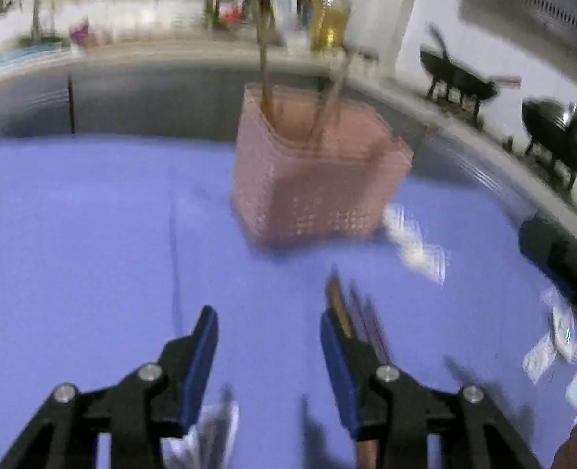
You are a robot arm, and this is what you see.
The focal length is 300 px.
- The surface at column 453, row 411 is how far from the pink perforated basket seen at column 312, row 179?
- ~19.4 centimetres
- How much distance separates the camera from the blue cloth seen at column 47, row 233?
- Maybe 20.8 centimetres.
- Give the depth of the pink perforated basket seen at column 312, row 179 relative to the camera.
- It's 23.1 centimetres away.
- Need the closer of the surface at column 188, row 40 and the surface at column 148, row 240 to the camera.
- The surface at column 148, row 240, I think.
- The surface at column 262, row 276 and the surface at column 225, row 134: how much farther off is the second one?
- 51.6 centimetres, approximately.
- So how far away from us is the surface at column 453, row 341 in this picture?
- Its depth is about 25.3 centimetres.
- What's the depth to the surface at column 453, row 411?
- About 6.4 centimetres from the camera.
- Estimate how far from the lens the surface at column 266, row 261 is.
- 26.4 centimetres, roughly.
